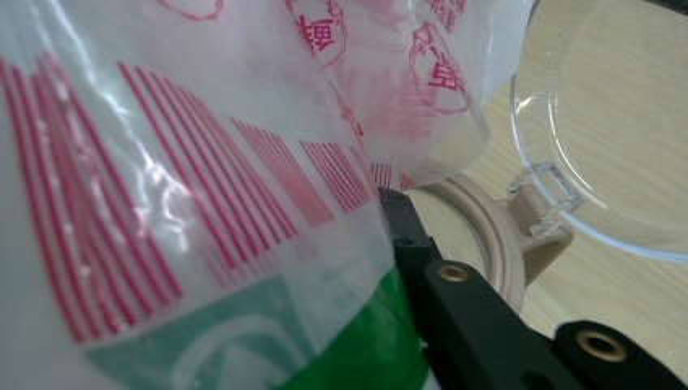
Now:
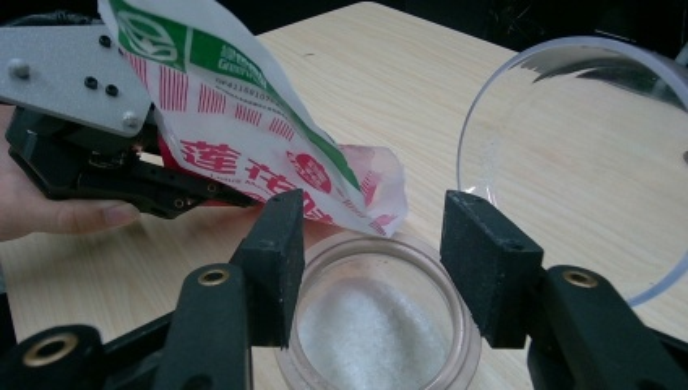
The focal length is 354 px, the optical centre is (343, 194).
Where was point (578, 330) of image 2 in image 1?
on the gripper
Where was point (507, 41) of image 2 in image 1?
out of view
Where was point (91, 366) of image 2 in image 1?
on the gripper
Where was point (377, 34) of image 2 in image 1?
out of view
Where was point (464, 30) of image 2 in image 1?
out of view
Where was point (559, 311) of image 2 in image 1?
on the gripper
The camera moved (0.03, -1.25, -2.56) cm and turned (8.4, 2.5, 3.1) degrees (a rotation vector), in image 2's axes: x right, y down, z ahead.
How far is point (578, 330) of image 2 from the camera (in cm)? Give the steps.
Same point in image 1: it moves with the camera, so can't triangulate
Depth by eye: about 5.3 cm
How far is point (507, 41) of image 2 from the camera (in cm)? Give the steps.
Same point in image 1: out of view, so can't triangulate
Depth by eye: about 173.2 cm
